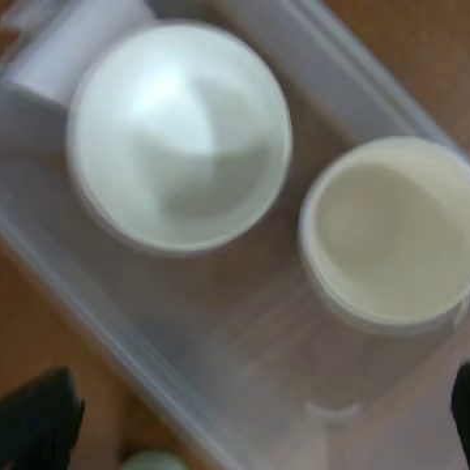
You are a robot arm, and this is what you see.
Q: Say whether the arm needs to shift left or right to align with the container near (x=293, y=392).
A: right
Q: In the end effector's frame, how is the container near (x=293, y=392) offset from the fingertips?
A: right by 0.7 in, down by 6.6 in, forward by 6.2 in
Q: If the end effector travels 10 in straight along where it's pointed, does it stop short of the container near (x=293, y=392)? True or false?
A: false
